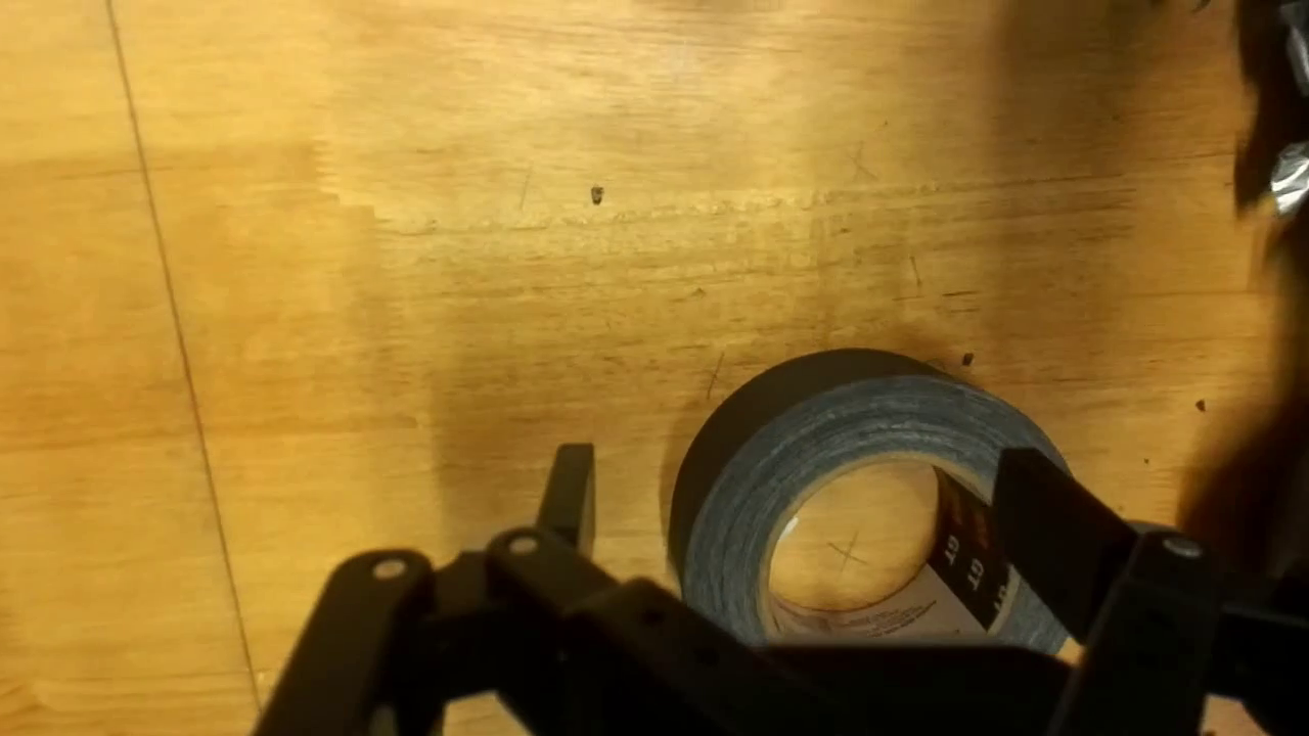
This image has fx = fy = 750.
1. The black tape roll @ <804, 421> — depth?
Approx. 21.7 cm
